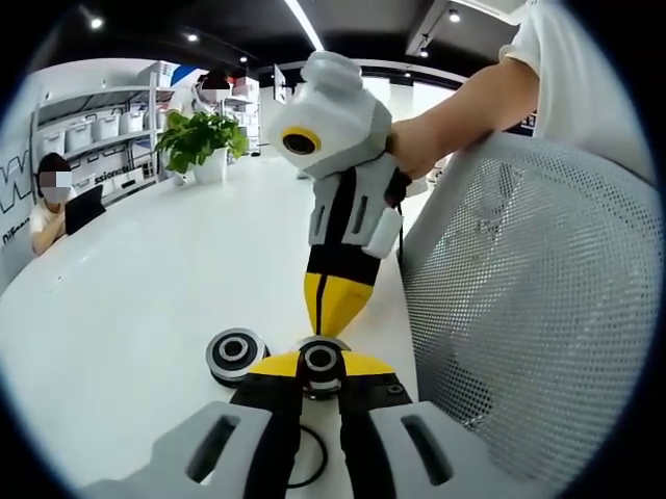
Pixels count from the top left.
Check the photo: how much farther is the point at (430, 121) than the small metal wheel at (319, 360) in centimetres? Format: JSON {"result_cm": 4.7}
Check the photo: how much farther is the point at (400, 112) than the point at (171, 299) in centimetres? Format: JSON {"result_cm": 443.8}
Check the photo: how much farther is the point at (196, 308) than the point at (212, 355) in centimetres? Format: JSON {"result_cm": 6.0}
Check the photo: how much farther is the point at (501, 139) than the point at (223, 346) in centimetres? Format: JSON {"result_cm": 2.9}
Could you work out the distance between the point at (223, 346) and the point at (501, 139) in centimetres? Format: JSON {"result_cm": 31.1}
